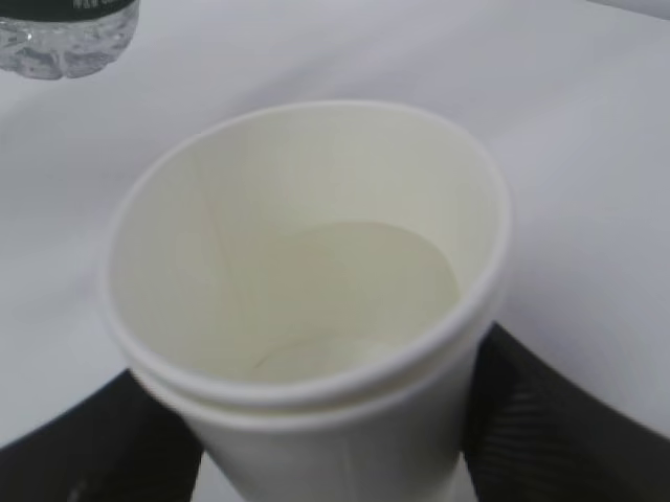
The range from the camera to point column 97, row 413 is 0.076 m.
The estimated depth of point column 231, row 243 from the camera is 0.122 m.
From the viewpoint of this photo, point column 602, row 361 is 0.167 m away.
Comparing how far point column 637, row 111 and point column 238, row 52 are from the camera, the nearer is point column 637, row 111.
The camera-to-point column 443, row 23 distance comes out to 0.360 m.
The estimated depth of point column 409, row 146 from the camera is 0.109 m.
